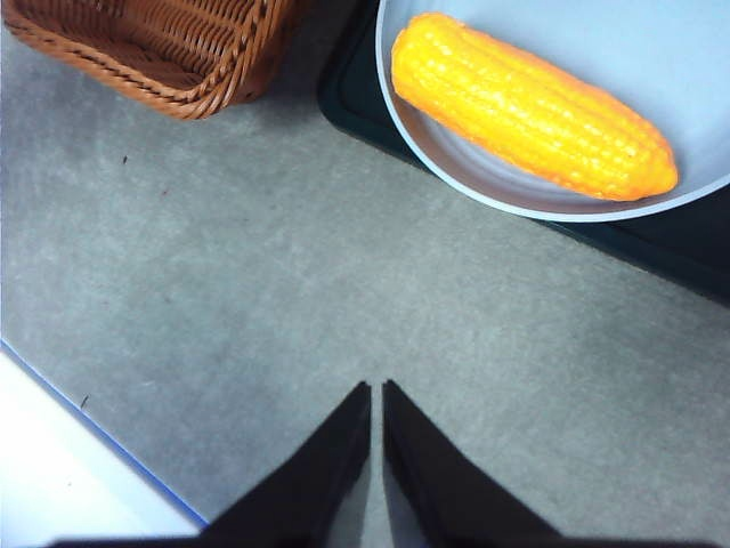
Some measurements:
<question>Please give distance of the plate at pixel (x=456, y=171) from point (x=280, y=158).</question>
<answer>Around 4.4 in, point to point.</answer>
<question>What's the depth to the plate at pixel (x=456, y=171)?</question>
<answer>The camera is 9.6 in from the plate at pixel (x=456, y=171).</answer>
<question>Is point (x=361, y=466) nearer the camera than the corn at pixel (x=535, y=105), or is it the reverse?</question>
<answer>Should be point (x=361, y=466).</answer>
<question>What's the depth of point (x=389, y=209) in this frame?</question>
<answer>The depth is 10.8 in.</answer>
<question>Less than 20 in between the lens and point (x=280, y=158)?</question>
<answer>yes</answer>
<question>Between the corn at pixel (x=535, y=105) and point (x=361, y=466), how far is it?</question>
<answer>~6.7 in</answer>
